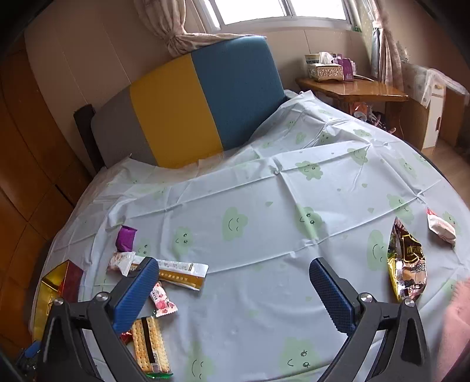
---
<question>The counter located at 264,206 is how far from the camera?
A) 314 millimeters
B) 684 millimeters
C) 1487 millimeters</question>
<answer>A)</answer>
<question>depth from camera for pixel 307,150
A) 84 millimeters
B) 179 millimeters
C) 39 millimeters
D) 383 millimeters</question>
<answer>D)</answer>
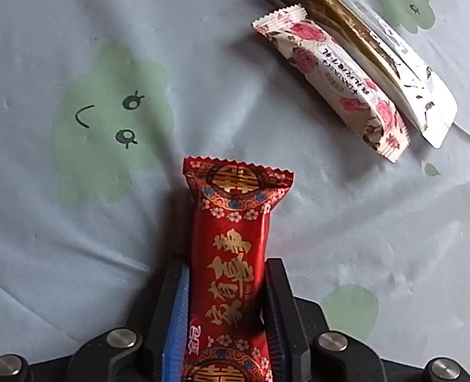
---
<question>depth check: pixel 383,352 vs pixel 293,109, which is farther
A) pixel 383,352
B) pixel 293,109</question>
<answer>B)</answer>
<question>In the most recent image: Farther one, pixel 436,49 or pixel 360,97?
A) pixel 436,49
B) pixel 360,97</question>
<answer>A)</answer>
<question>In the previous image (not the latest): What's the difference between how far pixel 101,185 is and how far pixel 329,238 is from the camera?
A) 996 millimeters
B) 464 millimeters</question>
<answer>B)</answer>
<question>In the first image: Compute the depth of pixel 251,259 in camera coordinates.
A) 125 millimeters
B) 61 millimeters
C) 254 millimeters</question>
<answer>C)</answer>
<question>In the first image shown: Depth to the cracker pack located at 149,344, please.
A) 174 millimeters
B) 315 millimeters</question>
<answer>A)</answer>
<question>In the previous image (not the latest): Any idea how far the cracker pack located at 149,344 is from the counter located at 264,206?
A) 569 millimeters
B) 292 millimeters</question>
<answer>B)</answer>
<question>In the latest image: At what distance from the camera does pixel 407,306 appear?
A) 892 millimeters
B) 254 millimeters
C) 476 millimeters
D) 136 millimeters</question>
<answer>D)</answer>
